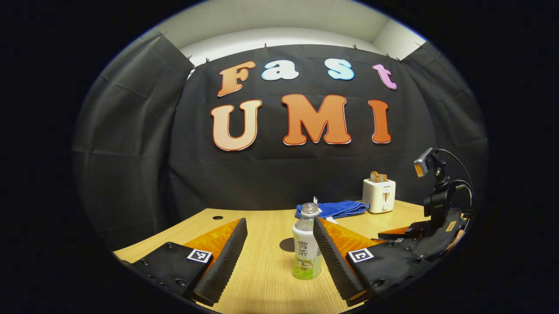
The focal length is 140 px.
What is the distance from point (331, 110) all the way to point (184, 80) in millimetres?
1184

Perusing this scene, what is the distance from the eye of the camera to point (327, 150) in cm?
69.2

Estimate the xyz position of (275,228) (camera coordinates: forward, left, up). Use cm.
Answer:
(50.6, 1.5, -32.1)

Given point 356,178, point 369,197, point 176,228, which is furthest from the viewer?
point 356,178

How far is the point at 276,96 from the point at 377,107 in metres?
0.632

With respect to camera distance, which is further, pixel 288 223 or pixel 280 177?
pixel 280 177

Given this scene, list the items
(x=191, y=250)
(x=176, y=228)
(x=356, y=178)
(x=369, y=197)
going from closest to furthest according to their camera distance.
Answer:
(x=191, y=250), (x=176, y=228), (x=369, y=197), (x=356, y=178)

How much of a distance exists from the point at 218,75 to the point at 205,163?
754 millimetres

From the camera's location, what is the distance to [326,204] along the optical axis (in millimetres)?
682

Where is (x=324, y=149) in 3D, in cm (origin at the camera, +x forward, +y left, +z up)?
(69.3, -23.1, 5.7)

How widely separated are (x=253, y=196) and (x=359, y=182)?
0.615m

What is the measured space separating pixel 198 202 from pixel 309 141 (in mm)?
785

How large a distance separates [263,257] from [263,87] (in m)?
0.936

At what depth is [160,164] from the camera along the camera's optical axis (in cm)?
61.8

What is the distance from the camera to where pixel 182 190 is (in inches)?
28.39

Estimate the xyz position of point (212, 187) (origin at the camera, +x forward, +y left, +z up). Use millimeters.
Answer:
(731, 393, -187)

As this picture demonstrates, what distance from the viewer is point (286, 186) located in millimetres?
719

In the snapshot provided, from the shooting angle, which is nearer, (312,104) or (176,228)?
(176,228)

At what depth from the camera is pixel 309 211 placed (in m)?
0.212

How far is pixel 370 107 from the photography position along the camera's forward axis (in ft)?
2.173

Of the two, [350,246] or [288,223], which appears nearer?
[350,246]

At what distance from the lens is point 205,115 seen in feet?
2.519

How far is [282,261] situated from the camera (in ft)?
0.934
